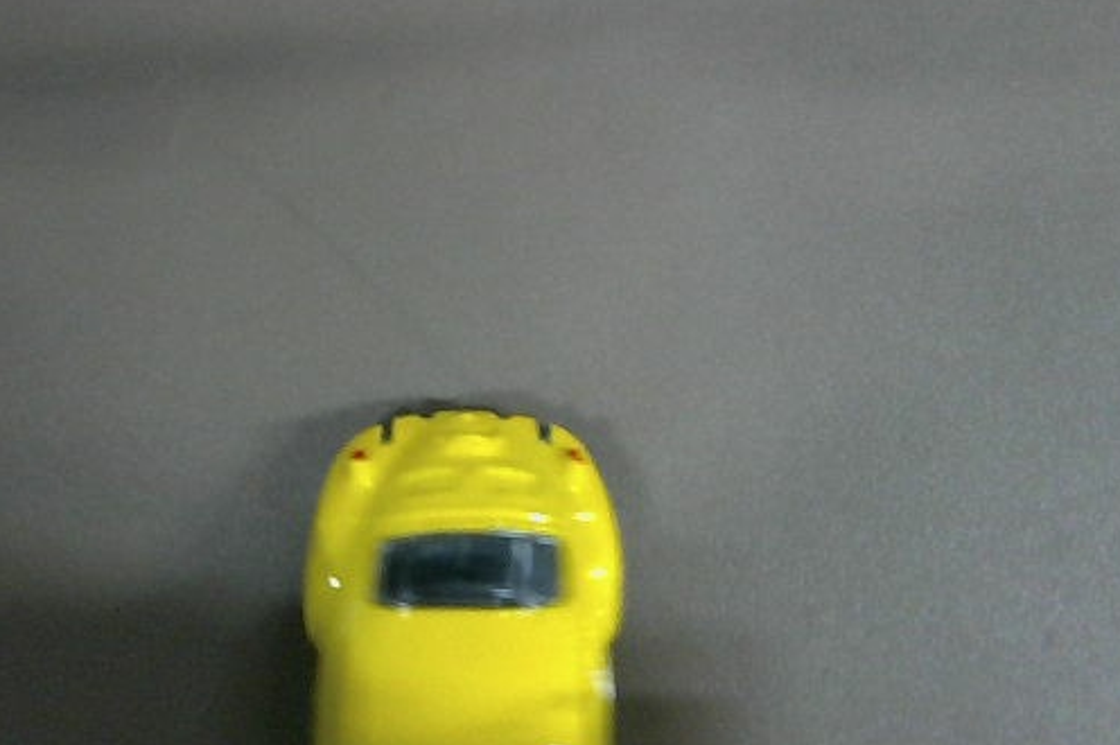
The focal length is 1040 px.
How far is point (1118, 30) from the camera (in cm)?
18.0
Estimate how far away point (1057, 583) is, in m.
0.171
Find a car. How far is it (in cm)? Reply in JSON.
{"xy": [466, 565], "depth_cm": 14.2}
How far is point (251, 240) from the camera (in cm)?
17.7
